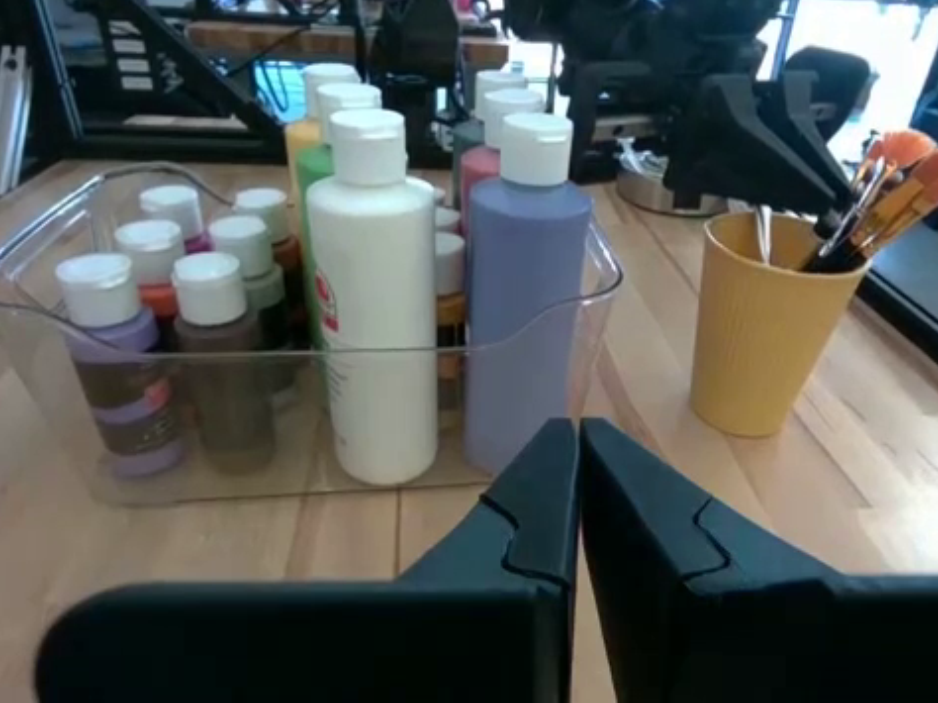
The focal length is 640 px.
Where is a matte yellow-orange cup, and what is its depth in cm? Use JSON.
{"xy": [772, 307], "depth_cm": 30.2}
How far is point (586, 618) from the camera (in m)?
0.254
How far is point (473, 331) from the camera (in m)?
0.280
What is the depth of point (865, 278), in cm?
51.6
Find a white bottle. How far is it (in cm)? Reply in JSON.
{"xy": [371, 206], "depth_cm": 22.9}
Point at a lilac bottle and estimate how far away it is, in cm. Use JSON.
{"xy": [529, 210], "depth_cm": 24.2}
